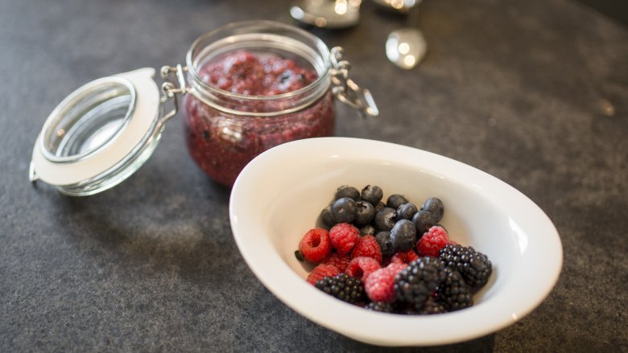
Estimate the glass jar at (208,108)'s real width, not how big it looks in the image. ~9.5 centimeters.
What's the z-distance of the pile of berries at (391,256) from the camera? ~50.1 centimeters.
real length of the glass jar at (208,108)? ~21.6 centimeters.
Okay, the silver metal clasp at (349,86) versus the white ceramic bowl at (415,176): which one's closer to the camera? The white ceramic bowl.
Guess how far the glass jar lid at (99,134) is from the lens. ~58.1 centimeters.
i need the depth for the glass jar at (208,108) ~55.1 centimeters.
